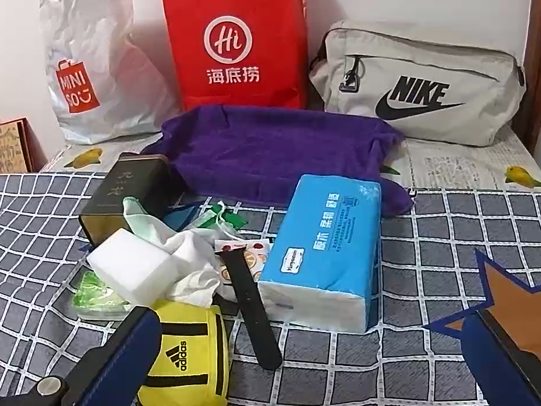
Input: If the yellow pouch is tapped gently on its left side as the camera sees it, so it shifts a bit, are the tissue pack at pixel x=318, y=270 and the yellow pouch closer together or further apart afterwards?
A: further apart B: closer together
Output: B
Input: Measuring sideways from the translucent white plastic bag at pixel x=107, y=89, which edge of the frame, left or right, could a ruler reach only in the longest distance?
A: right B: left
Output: A
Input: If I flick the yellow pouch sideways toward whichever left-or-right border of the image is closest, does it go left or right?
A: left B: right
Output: A
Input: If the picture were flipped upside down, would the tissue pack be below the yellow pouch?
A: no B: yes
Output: B
